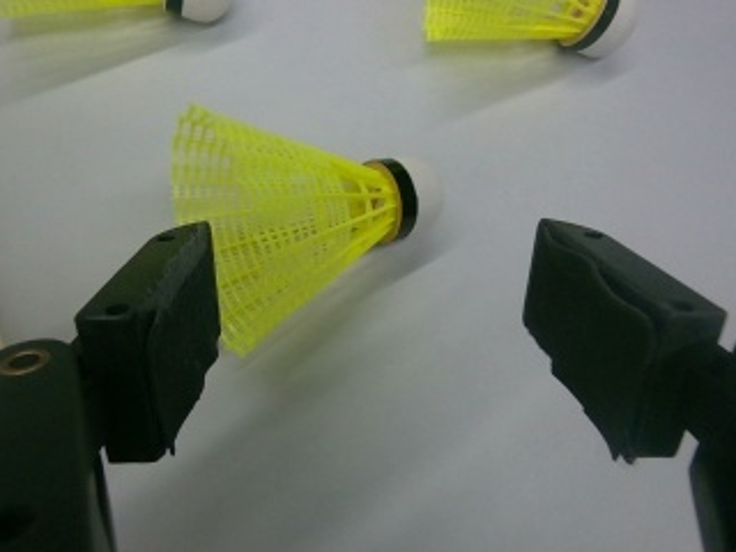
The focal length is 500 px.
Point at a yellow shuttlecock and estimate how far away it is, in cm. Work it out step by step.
Position in the image: (589, 24)
Endpoints: (426, 28), (631, 28)
Apparent size = 631 - 426 = 205 px
Physical size: about 8.1 cm
Depth = focal length * physical size / apparent size = 500 * 8.1 / 205 = 19.8 cm
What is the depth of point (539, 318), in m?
0.10
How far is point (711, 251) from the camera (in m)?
0.19
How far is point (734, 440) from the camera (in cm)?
6.2
